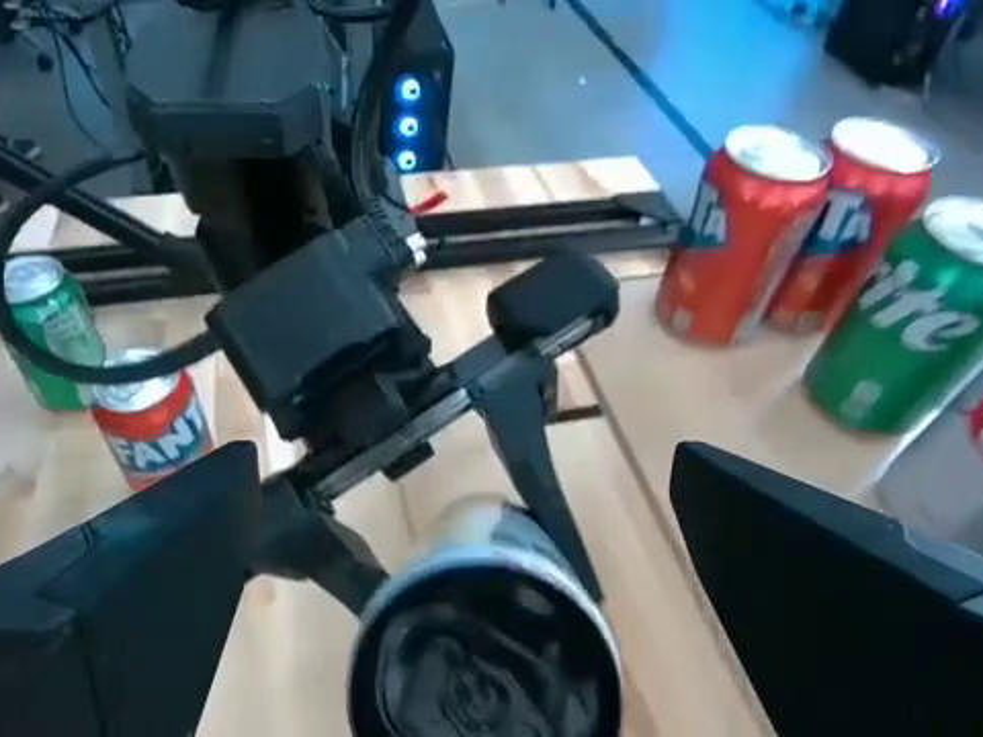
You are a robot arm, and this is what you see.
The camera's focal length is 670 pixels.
Question: Given the white can seen at 977,484, is the tall can seen at 762,187 left or right of it in the image?
Answer: left

Question: Moving the tall can seen at 762,187 horizontally to reach the green can seen at 949,289: right or left?
Answer: right

Question: Would the gripper fingertips overshoot the green can seen at 949,289 given a forward move of 46 cm? Return a boolean.
Answer: true

Question: I need the gripper to get closer to the tall can seen at 762,187. In the image, should it go down or up?
Answer: up

